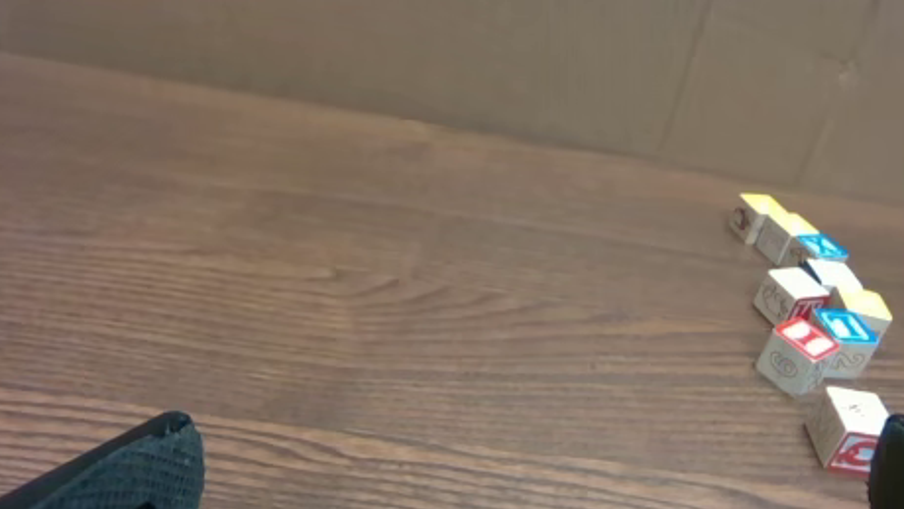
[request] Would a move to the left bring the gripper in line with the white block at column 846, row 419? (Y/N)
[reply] N
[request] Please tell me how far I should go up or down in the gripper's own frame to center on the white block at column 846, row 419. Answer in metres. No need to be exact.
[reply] 0.15 down
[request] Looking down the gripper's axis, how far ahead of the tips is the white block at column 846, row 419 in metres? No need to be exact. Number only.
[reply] 0.17
